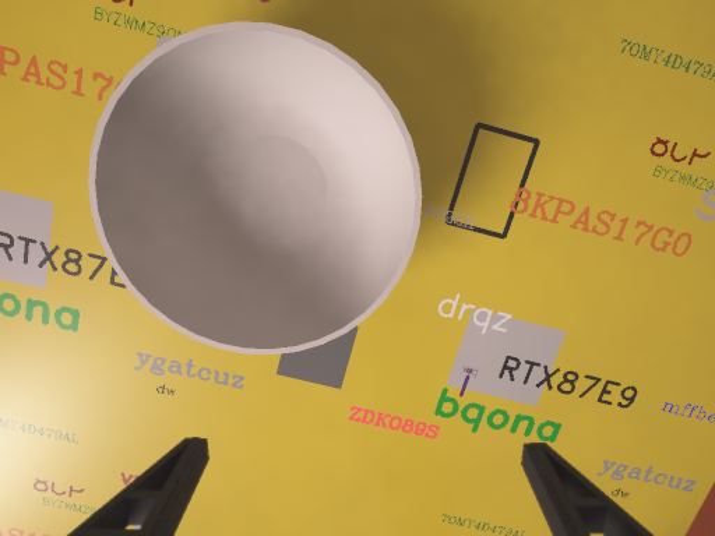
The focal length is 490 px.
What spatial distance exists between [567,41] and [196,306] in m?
0.229

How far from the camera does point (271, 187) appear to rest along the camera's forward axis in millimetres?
257

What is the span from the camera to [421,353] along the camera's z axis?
0.289 meters

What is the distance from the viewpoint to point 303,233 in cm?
26.4

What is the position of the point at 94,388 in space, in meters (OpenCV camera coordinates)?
(-0.159, 0.073, 0.294)

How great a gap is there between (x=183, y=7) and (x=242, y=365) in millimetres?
193

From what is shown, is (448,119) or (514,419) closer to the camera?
(448,119)

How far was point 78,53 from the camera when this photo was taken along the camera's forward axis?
0.243 meters

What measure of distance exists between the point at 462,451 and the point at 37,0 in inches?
13.36

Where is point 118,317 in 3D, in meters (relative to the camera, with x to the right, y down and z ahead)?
(-0.139, 0.029, 0.281)

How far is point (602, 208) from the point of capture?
0.265m

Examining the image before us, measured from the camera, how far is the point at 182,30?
240 mm

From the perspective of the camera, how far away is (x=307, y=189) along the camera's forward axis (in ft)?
0.845

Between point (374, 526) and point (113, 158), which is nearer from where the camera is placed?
point (113, 158)

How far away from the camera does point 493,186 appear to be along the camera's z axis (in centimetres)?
26.2

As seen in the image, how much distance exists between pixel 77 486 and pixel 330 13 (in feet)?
1.059

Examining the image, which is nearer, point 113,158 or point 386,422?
point 113,158
